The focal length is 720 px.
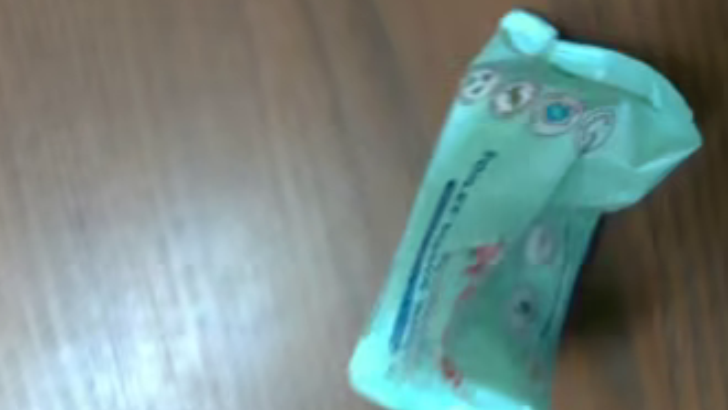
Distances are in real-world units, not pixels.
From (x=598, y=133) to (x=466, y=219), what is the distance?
3.7 centimetres

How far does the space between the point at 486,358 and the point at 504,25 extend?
103 mm

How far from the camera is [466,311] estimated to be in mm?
175

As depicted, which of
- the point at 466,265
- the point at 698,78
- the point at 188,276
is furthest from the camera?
the point at 188,276

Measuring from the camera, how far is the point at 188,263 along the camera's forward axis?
240 millimetres

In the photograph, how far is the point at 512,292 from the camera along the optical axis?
0.194 meters

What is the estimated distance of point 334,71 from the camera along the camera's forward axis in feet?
0.759

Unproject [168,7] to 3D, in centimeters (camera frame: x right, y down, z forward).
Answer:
(-6.3, -6.4, 23.6)

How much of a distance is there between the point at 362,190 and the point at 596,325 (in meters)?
0.087

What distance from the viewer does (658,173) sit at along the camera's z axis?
0.542 feet

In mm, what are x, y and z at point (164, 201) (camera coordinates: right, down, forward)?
(-66, -1, 240)

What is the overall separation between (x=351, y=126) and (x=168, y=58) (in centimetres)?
6.4

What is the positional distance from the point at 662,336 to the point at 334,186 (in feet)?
0.379

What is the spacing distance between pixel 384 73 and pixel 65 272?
0.419 feet

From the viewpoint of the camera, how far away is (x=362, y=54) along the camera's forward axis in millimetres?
230

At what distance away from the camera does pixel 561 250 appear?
0.204 m

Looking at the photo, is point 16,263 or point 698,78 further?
point 16,263

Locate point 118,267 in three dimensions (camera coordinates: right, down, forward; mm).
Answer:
(-83, 21, 243)

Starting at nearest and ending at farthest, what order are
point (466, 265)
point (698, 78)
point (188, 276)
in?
point (466, 265), point (698, 78), point (188, 276)

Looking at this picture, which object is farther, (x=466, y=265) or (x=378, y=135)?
(x=378, y=135)

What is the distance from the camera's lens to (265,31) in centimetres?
23.3

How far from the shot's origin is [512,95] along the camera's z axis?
0.614 feet

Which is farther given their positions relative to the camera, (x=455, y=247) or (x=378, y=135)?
(x=378, y=135)
